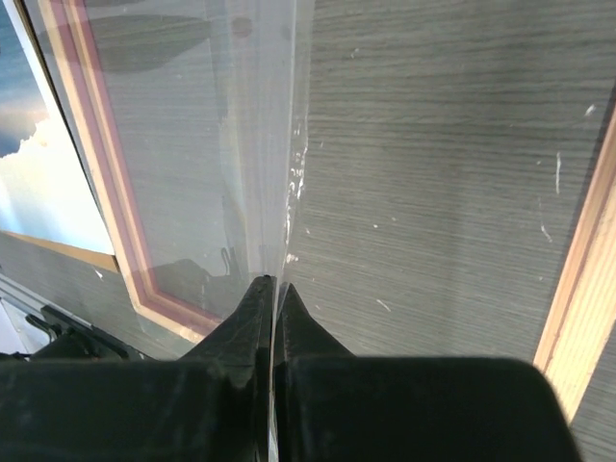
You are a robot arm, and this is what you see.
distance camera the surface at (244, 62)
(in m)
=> 0.221 m.
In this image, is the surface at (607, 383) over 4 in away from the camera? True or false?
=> True.
